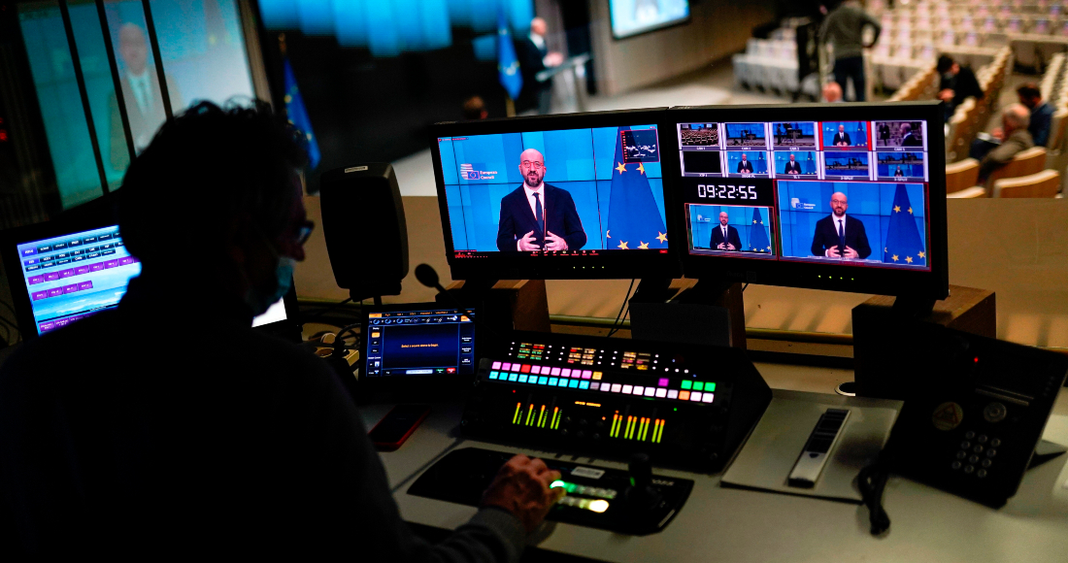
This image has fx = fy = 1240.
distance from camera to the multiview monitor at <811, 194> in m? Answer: approximately 2.0 meters
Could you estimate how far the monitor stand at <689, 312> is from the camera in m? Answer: approximately 2.2 meters
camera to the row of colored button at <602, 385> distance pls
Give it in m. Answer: approximately 2.1 meters
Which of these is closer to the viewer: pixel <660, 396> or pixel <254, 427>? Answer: pixel <254, 427>
